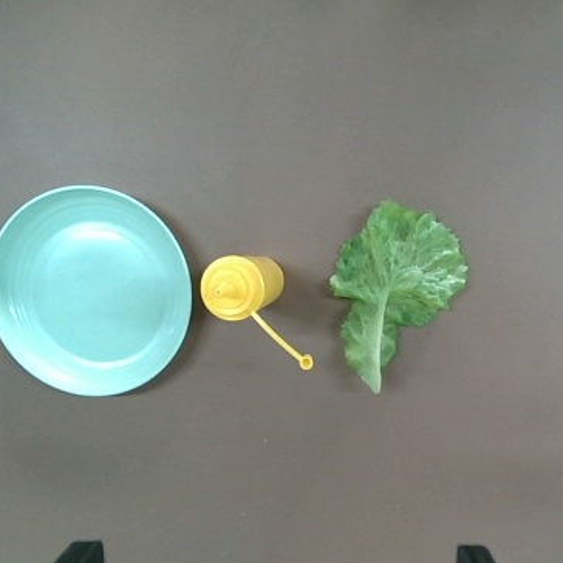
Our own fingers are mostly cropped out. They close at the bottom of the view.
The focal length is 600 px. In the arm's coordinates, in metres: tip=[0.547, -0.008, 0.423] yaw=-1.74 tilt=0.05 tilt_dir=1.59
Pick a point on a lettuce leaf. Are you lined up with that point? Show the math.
Lettuce leaf: at (396, 277)
Spot straight below the gripper: (333, 347)
Gap right in the picture ≈ 0.059 m
Gap up in the picture ≈ 0.068 m
Picture right, in the arm's axes = (cos(yaw), sin(yaw)) = (cos(-1.74), sin(-1.74)) = (-0.168, -0.986)
Picture up, in the arm's axes = (-sin(yaw), cos(yaw)) = (0.986, -0.168)
Move = gap right × picture right + gap up × picture up = 0.059 × (-0.168, -0.986) + 0.068 × (0.986, -0.168) = (0.057, -0.070) m
Target = tip + move = (0.547, -0.008) + (0.057, -0.070) = (0.604, -0.078) m
Length of the move = √(0.057² + (-0.070)²) = 0.090 m
Lined up (within 0.02 m)? 0.090 ≥ 0.02, so no
